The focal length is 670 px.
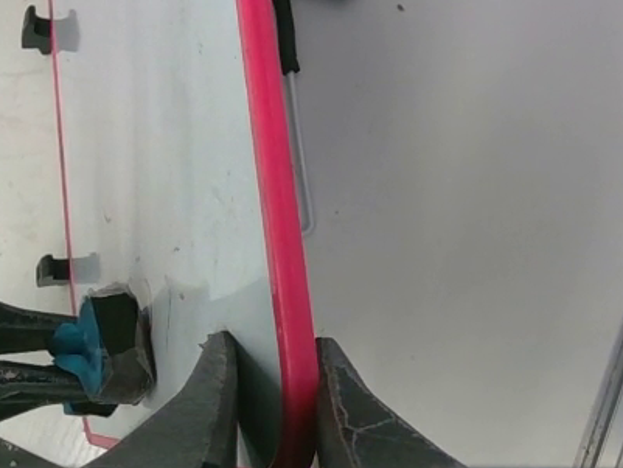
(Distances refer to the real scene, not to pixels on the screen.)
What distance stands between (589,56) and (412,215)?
13.0 centimetres

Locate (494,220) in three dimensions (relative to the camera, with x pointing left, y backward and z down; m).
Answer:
(-0.100, -0.373, -0.007)

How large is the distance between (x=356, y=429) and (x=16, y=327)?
6.16 inches

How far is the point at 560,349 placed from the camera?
0.356 metres

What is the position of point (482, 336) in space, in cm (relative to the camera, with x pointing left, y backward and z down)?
(-9.2, -36.4, 5.6)

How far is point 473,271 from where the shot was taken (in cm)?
37.1

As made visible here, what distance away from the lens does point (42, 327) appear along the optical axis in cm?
21.6

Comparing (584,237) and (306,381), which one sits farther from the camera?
(584,237)

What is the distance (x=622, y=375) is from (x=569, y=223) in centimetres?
8.4

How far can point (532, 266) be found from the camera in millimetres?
366

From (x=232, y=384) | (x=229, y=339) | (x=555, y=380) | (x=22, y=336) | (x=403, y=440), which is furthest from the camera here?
(x=555, y=380)

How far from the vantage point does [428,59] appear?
1.303 feet

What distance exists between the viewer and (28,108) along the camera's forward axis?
17.26 inches

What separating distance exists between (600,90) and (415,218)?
12.1 centimetres

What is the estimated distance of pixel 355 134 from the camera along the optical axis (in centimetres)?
39.7

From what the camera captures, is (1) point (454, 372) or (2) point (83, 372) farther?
(1) point (454, 372)

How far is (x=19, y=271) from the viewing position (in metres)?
0.419

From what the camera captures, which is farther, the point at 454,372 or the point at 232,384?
the point at 454,372

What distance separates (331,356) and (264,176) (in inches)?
1.41

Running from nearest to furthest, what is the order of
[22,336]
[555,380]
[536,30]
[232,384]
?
[232,384] < [22,336] < [555,380] < [536,30]

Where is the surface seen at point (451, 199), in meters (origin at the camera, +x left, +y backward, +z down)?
(-0.078, -0.380, -0.018)

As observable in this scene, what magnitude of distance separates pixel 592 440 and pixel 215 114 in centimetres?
28.7

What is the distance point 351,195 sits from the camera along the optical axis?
391 mm
